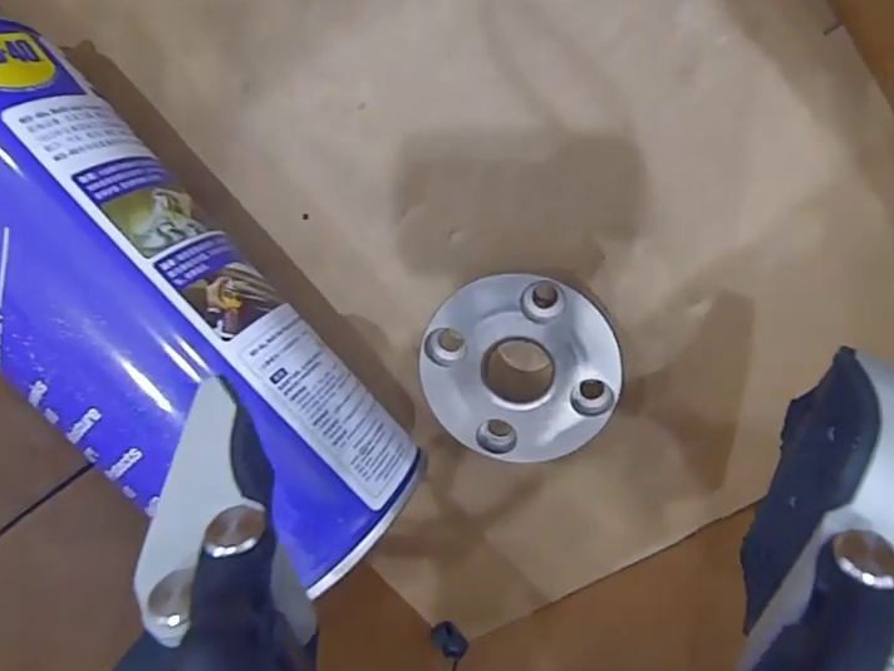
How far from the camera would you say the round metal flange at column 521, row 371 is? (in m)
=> Maybe 0.174 m.
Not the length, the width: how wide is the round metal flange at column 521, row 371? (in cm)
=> Around 5.6 cm, I'd say.
